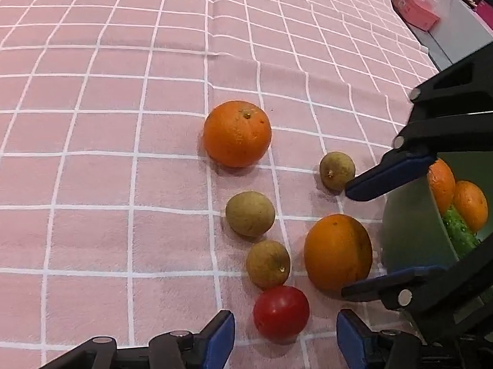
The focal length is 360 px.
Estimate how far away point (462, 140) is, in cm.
13.7
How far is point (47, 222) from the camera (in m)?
0.161
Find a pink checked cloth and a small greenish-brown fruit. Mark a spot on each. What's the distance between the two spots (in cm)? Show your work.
Pink checked cloth: pixel (65, 198), depth ≈ 17.2 cm
Small greenish-brown fruit: pixel (266, 262), depth ≈ 18.5 cm
Offset across the image ≈ 11.9 cm
Depth offset = 18.5 − 17.2 = 1.3 cm
Straight-line distance = √(offset across the image² + depth offset²) = √(11.9² + 1.3²) = 12.0 cm
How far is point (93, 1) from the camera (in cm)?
25.4
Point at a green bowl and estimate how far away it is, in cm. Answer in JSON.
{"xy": [412, 232], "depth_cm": 17.6}
